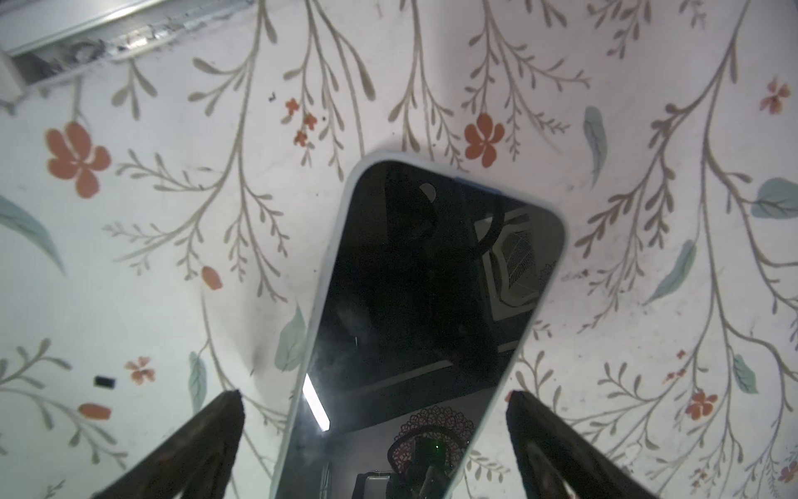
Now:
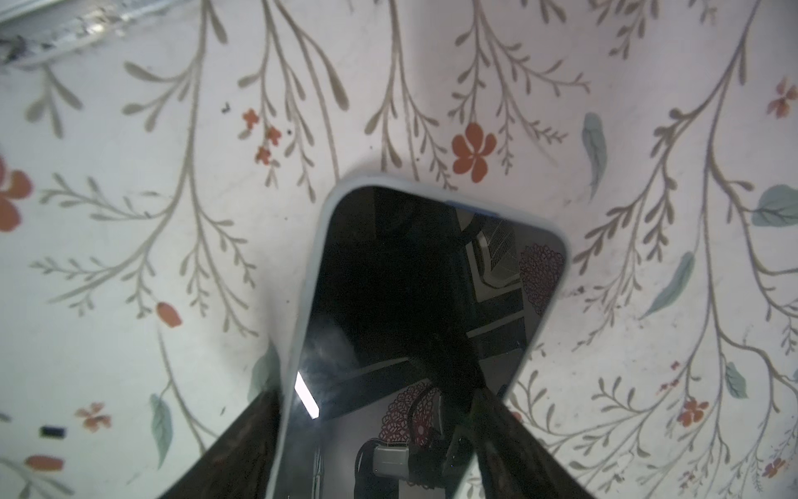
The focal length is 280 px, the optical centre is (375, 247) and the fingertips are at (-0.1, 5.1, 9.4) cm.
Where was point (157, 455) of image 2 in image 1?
[191, 411]
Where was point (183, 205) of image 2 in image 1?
[231, 179]
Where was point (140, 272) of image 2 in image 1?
[190, 239]
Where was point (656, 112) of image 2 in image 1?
[653, 107]
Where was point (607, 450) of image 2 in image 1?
[615, 439]
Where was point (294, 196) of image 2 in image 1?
[325, 175]
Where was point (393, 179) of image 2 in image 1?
[411, 157]
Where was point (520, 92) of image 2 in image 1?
[526, 87]
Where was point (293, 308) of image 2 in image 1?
[318, 276]
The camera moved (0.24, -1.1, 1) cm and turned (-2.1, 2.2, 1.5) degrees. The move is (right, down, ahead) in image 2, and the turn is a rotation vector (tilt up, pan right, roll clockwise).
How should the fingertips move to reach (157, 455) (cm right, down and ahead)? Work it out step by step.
Match in image 1: (191, 411)
Lens distortion: small
Without the rotation = (191, 411) rotated by (2.1, -2.2, -1.5) degrees = (184, 406)
Shift in y = 406 − 455 = -49 px
Pixels from centre = 406 − 247 = 159 px
Depth = (focal length × move down − pixels from centre × move ahead) ÷ shift = (280 × (-1.1) − 159 × 1) ÷ (-49) = (-308 − 159) ÷ (-49) = -467 ÷ (-49) = 9.5 cm
Right of the camera ≈ -7.4 cm
Down from the camera ≈ 6.7 cm
Offset = (right, down, depth) − fingertips = (-7.4, 6.7, 9.5) − (-0.1, 5.1, 9.4) = (-7.3, 1.6, 0.1) cm
Between the fingers? no
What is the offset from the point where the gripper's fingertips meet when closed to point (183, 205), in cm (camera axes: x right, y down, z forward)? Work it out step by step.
Match in image 1: (231, 179)
Lens distortion: small, but non-square pixels can throw off triangulation
Depth by eye ≈ 7.4 cm
Right of the camera = (x − centre x) × depth ÷ focal length = (183 − 375) × 7.4 ÷ 280 = -5.1 cm
Down from the camera = (y − centre y) × depth ÷ focal length = (205 − 247) × 7.4 ÷ 280 = -1.1 cm
Offset = (right, down, depth) − fingertips = (-5.1, -1.1, 7.4) − (-0.1, 5.1, 9.4) = (-5.0, -6.2, -2.0) cm
Between the fingers? no
